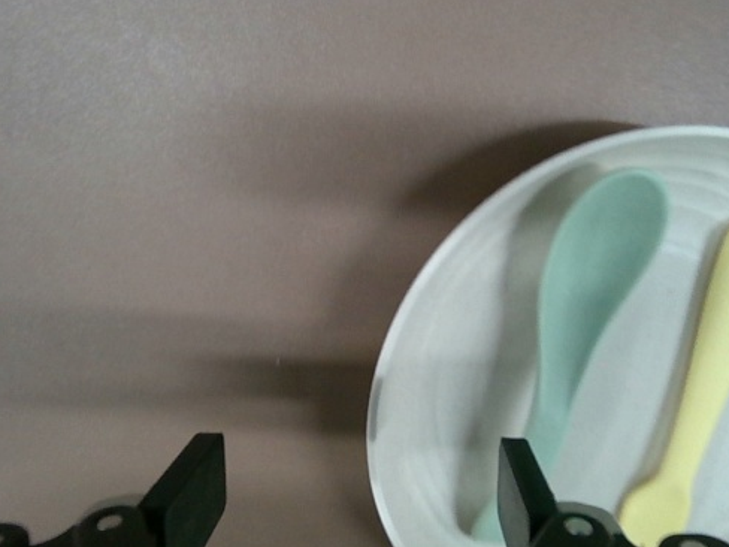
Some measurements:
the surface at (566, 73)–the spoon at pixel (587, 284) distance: 7 cm
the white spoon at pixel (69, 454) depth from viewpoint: no white spoon in this image
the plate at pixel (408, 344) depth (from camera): 20 cm
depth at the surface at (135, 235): 19 cm
